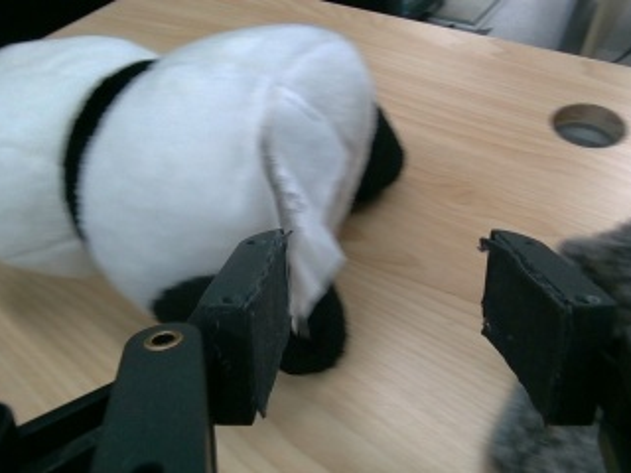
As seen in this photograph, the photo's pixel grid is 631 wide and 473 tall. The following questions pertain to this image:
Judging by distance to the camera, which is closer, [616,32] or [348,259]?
[348,259]

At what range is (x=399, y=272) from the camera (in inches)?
9.33

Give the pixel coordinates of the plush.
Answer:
(180,148)

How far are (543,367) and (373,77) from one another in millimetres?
328

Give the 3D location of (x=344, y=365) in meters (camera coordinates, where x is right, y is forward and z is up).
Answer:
(0.014, 0.210, -0.063)

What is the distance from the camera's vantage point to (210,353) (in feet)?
0.228

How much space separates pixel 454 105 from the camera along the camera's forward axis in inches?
12.62

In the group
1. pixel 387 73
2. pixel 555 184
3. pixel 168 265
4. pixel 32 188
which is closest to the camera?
pixel 168 265

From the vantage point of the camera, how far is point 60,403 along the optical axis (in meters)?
0.226

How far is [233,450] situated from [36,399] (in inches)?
4.37

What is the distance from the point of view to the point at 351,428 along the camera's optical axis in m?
0.192

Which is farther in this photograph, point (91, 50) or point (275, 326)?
point (91, 50)

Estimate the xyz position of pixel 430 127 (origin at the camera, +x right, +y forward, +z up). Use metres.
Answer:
(0.085, 0.309, 0.081)

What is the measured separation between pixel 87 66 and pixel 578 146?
29.0 cm

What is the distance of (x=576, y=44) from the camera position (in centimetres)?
137.0

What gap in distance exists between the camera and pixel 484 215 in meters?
0.251

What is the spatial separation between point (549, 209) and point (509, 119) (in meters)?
0.089

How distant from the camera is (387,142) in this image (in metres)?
0.242
